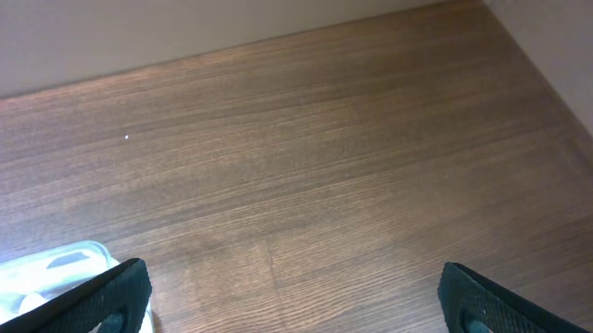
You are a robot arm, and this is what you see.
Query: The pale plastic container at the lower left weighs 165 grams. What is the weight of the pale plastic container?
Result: 165 grams
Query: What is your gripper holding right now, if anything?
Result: Nothing
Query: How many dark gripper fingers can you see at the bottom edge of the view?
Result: There are two gripper fingers in view.
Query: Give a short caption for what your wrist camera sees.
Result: Mostly bare brown wood-grain surface below gripper
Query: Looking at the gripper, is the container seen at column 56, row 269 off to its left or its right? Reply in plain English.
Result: Left for the container seen at column 56, row 269.
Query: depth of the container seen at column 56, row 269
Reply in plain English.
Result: Depth: 24.9 cm.
